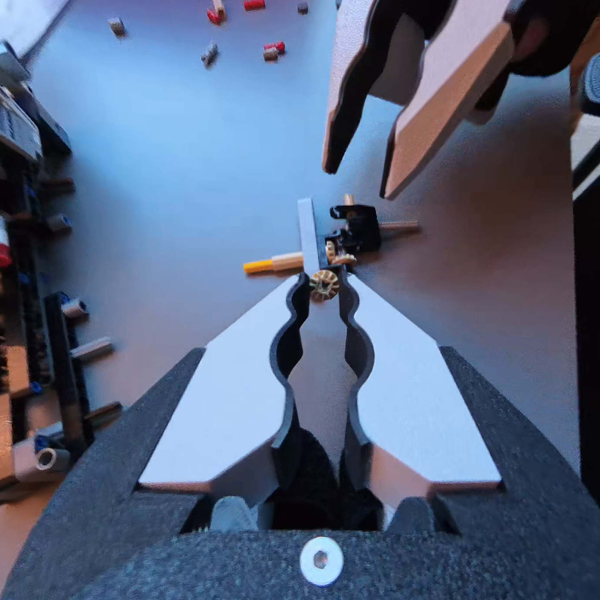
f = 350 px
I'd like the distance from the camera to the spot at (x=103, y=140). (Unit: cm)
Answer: Looks like 23.8 cm.
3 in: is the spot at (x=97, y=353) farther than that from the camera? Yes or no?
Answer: Yes.
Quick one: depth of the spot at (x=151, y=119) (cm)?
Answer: The depth is 24.2 cm.
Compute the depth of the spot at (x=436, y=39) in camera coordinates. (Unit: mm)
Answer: Roughly 127 mm.
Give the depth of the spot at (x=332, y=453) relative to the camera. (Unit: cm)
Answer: Depth: 14.7 cm.
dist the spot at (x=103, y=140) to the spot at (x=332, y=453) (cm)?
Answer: About 23.3 cm, straight-line.
